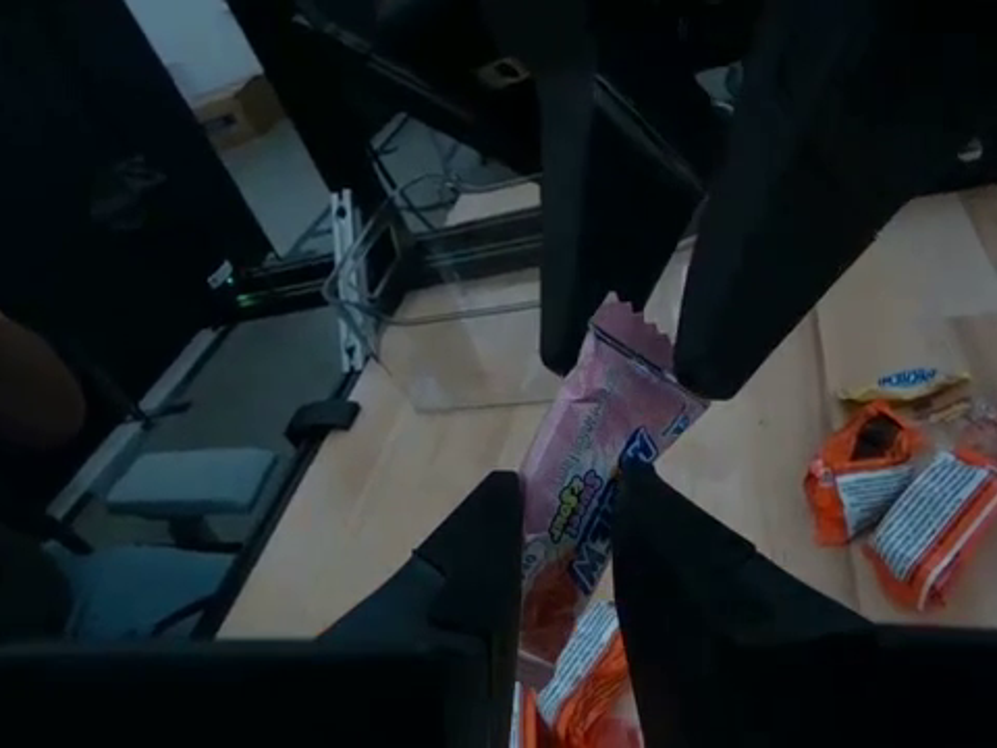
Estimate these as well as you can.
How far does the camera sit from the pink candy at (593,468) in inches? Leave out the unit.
4.3

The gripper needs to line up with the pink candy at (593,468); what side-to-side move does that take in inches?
right 0.3

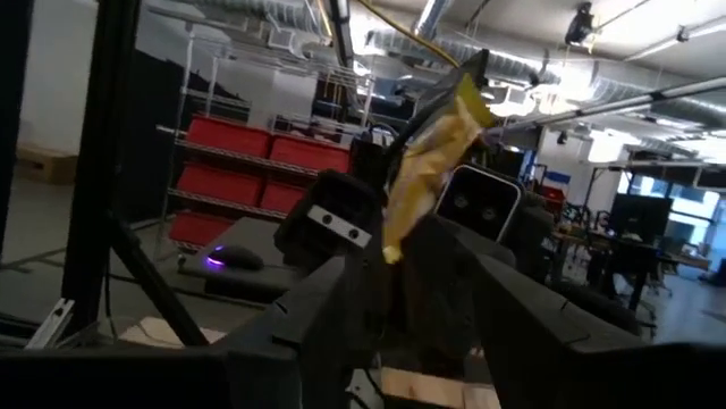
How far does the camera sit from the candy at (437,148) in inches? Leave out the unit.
4.7

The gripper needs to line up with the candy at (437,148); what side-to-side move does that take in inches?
right 0.5

